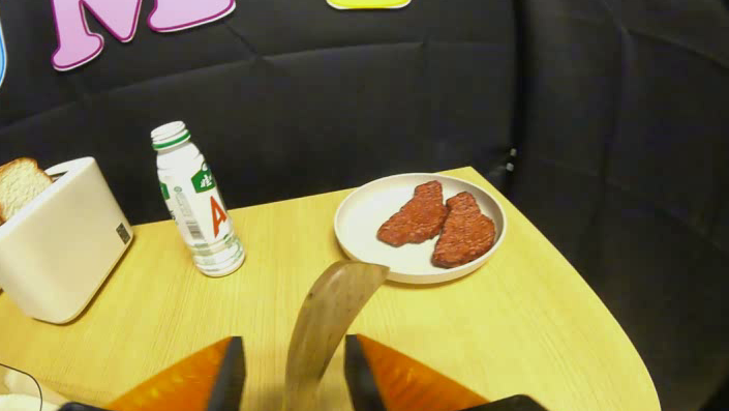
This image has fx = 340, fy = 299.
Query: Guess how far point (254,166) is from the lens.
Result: 58.0 cm
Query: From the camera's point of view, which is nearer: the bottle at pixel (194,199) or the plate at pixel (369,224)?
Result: the bottle
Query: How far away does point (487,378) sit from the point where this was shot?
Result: 22.1 cm
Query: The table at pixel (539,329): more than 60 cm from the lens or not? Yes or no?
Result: no
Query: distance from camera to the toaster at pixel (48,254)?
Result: 24.1 cm
